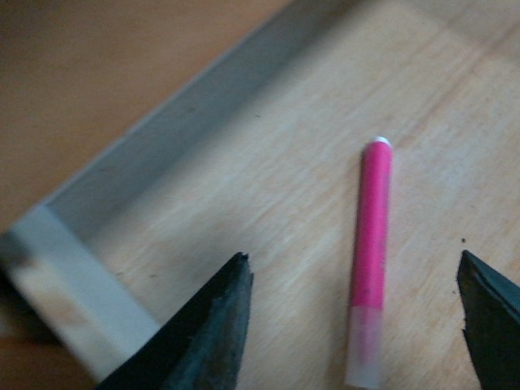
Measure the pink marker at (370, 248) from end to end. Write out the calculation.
Actual span ≈ 13.0 cm
Endpoints: (362, 386), (378, 138)
Span in pixels = √((378 - 362)² + (386 - 138)²) = 249 px
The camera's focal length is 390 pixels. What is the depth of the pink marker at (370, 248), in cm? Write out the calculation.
Distance = focal length × actual span / span in pixels = 390 × 13.0 / 249 = 20.4 cm
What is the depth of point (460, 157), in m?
0.230
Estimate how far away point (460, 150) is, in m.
0.232
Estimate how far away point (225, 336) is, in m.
0.081
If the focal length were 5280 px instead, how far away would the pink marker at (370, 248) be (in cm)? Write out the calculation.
Distance = focal length × actual span / span in pixels = 5280 × 13.0 / 249 = 275.7 cm
